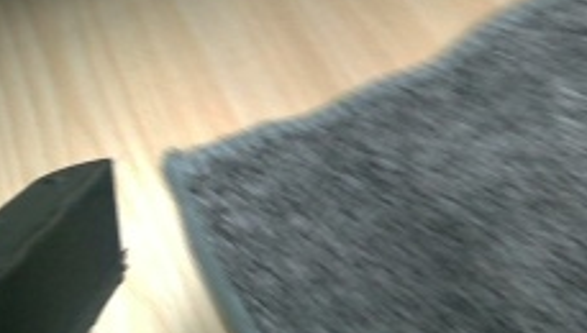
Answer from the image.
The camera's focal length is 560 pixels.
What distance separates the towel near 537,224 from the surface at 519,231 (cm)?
0.5 cm
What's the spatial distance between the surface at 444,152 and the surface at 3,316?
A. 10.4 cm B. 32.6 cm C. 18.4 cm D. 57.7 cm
A. 10.4 cm
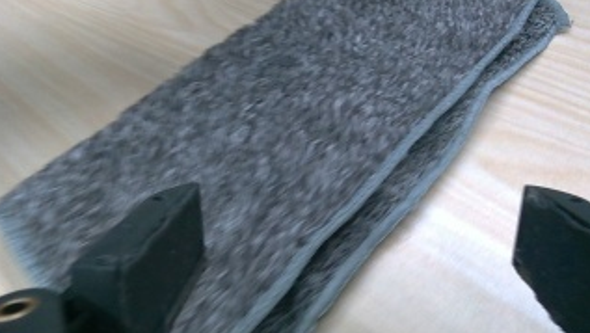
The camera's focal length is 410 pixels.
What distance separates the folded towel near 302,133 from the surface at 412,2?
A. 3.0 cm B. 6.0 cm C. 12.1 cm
C. 12.1 cm
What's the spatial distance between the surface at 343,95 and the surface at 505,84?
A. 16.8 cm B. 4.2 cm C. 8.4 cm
C. 8.4 cm
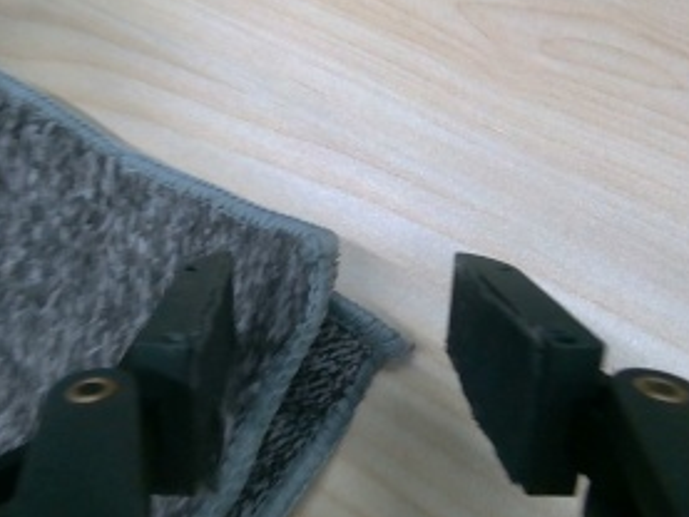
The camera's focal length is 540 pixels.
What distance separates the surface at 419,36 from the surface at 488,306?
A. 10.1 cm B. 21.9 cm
A. 10.1 cm
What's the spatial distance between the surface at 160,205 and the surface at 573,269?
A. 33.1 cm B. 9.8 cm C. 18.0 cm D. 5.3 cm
B. 9.8 cm
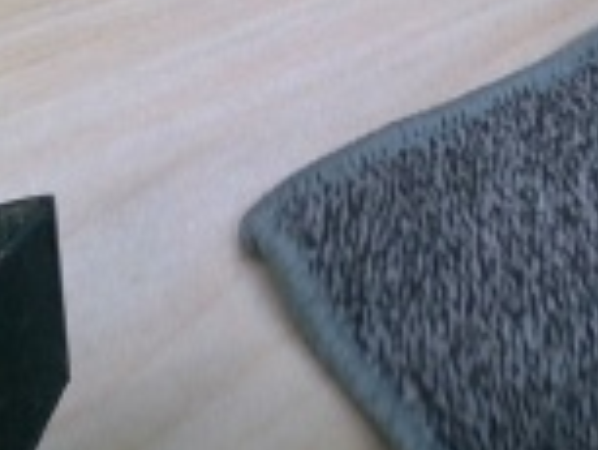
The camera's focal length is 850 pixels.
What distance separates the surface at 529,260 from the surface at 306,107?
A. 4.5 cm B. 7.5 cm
A. 4.5 cm
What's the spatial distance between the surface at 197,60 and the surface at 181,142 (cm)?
1.6 cm
